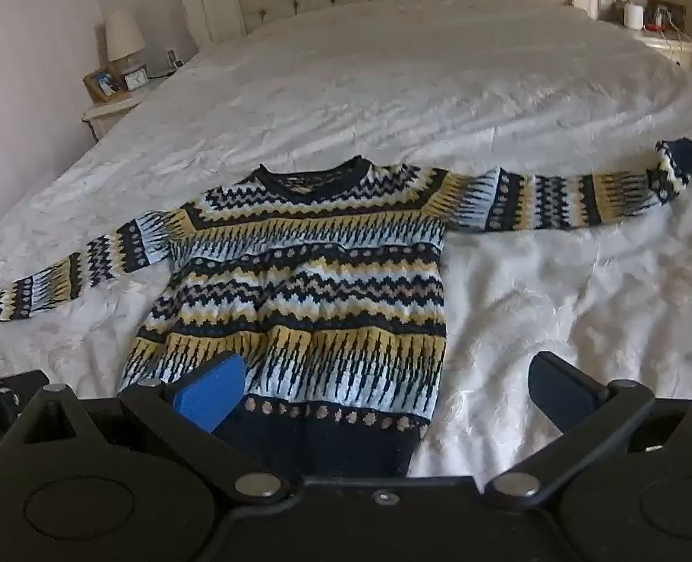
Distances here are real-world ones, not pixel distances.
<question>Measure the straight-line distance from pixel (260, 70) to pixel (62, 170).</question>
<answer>That's roughly 108 centimeters.</answer>
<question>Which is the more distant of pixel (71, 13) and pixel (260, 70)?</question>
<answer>That's pixel (71, 13).</answer>
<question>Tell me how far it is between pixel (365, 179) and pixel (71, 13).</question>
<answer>That's roughly 192 centimeters.</answer>
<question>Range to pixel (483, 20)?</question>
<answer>Its depth is about 122 centimeters.</answer>
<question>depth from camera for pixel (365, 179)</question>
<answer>About 65 centimeters from the camera.</answer>
